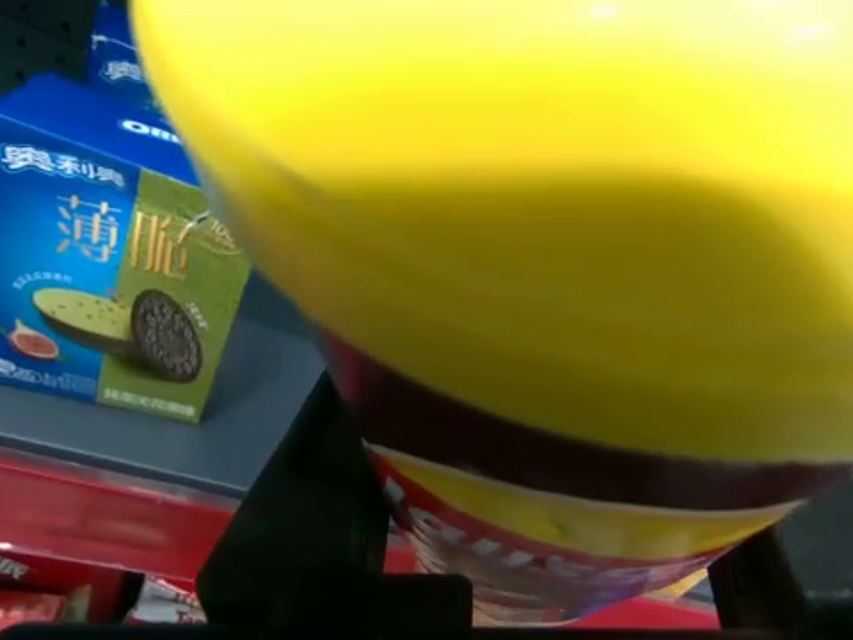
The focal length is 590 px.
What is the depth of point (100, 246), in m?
0.22
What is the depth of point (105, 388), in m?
0.25
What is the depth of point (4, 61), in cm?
36.8
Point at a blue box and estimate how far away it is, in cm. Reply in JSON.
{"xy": [107, 251], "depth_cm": 21.7}
